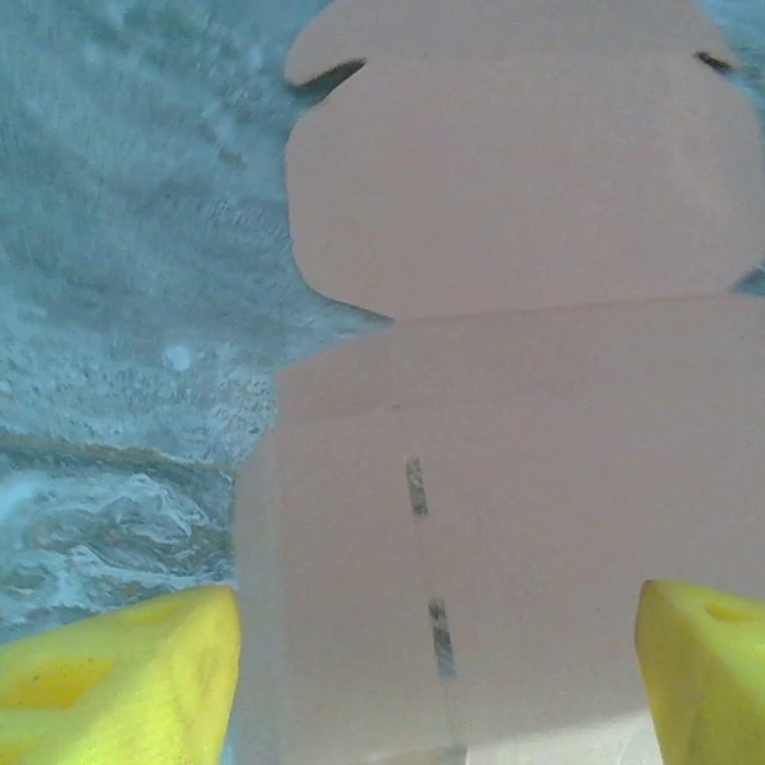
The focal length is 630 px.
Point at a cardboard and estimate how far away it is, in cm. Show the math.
Location: (353, 31)
Edge pixels: (293, 43), (709, 22)
Size in pixels = √((709 - 293)² + (43 - 22)²) = 417 px
Real size ≈ 18.8 cm
Depth = focal length × real size / size in pixels = 630 × 18.8 / 417 = 28.4 cm
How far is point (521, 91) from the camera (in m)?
0.267
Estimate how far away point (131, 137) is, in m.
0.242
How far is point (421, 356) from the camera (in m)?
0.245
